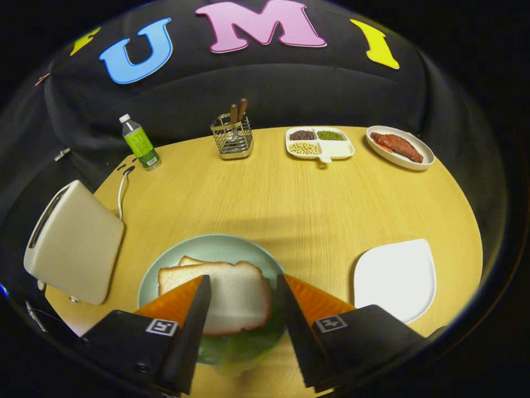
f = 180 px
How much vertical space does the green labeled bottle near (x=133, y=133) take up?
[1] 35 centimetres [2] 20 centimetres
[2] 20 centimetres
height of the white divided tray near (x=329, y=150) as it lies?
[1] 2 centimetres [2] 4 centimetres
[1] 2 centimetres
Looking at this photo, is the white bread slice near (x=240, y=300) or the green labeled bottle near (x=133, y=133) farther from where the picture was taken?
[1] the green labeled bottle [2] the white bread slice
[1] the green labeled bottle
